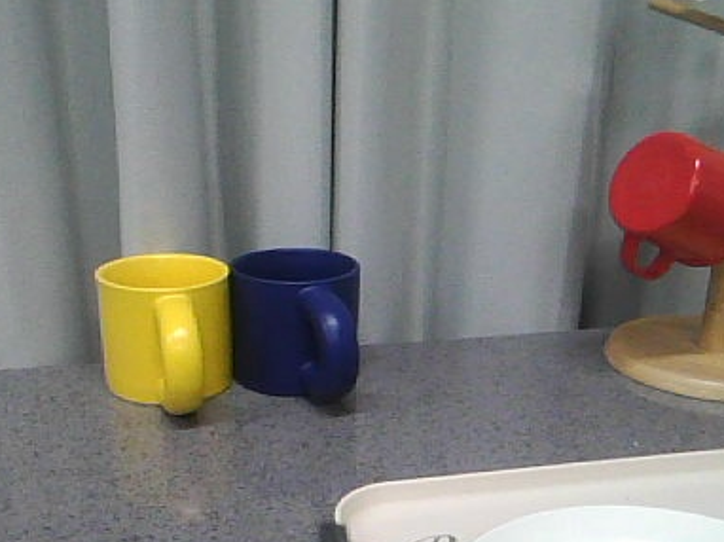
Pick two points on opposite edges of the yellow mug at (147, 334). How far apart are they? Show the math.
Real size: about 8.2 cm
Opposite edges: (103, 336), (228, 332)
Size in the image = sqrt((228 - 103)^2 + (336 - 332)^2) = 125 px
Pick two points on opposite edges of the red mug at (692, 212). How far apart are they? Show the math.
Real size: about 8.6 cm
Opposite edges: (676, 133), (703, 265)
Size in the image = sqrt((703 - 676)^2 + (265 - 133)^2) = 135 px
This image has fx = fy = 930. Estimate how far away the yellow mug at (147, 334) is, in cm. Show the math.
Depth = focal length * real size / size in the image = 930 * 8.2 / 125 = 61.0 cm
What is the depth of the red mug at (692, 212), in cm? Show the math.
Depth = focal length * real size / size in the image = 930 * 8.6 / 135 = 59.2 cm
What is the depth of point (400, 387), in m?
0.643
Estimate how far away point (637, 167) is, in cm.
58.5
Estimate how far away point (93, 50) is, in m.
0.632
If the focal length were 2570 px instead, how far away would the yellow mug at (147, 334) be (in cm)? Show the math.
Depth = focal length * real size / size in the image = 2570 * 8.2 / 125 = 168.6 cm
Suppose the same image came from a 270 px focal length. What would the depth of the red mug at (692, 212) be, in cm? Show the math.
Depth = focal length * real size / size in the image = 270 * 8.6 / 135 = 17.2 cm
